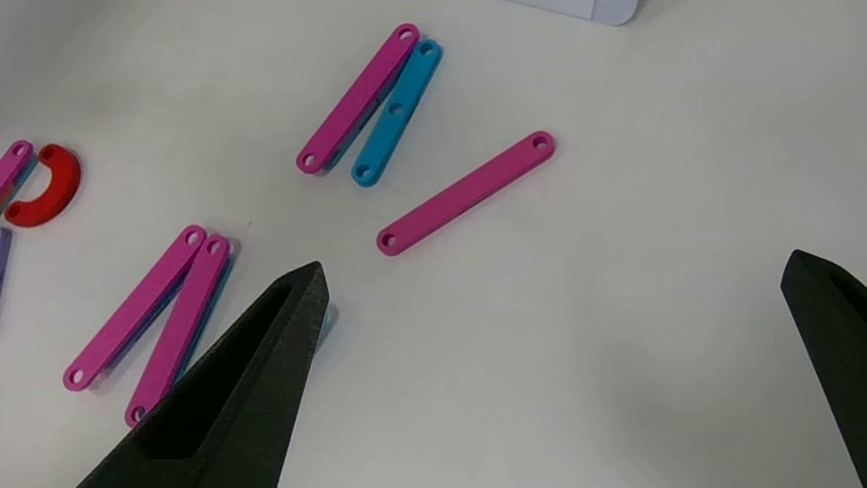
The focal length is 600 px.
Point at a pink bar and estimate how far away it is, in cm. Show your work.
Pixel: (531, 151)
Edges: (380, 248), (552, 138)
Size in the image = √((552 - 380)² + (248 - 138)²) = 204 px
Actual size ≈ 12.8 cm
Distance from the camera = focal length · actual size / size in the image = 600 · 12.8 / 204 = 37.6 cm
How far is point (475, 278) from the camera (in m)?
0.359
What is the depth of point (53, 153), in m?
0.456
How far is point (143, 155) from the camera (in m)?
0.443
